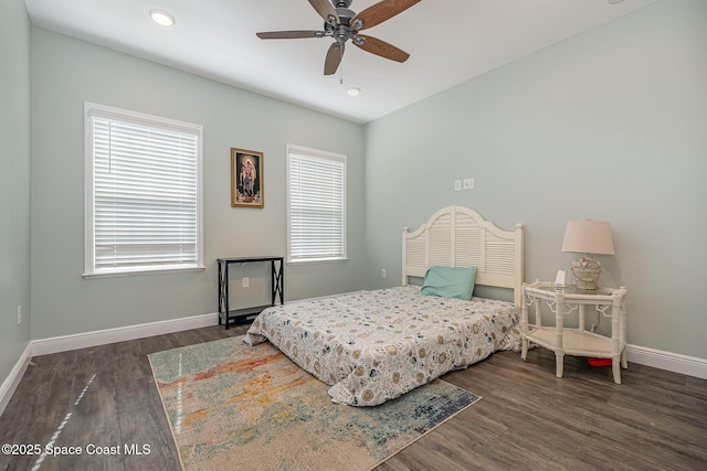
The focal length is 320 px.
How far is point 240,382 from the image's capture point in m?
2.31

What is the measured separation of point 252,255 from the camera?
13.6 feet

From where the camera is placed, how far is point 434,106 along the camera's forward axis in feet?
13.8

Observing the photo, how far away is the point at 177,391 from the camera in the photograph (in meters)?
2.18

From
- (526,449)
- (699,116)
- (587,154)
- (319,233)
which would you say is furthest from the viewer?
(319,233)

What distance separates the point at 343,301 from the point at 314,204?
1918 millimetres

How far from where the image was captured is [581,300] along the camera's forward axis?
240 cm

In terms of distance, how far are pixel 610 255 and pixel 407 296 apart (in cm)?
191

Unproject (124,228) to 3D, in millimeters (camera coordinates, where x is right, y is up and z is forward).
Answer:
(-2370, 69, 3262)

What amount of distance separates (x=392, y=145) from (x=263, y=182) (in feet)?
6.63

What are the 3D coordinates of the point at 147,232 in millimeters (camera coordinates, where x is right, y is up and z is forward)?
(-2220, 36, 3400)

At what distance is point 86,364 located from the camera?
2627mm

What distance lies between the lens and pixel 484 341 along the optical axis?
2697 millimetres

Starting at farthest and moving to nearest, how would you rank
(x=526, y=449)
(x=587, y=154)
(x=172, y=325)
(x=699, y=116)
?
(x=172, y=325), (x=587, y=154), (x=699, y=116), (x=526, y=449)

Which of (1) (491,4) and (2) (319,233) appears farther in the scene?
(2) (319,233)

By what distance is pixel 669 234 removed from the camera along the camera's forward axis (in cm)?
247

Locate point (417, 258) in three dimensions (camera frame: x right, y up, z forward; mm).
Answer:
(880, -321, 4371)

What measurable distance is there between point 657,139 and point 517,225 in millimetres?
1248

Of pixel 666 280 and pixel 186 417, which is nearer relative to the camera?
pixel 186 417

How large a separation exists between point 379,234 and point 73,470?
164 inches

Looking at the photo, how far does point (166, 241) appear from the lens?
3.52m

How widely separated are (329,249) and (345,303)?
1.82 m
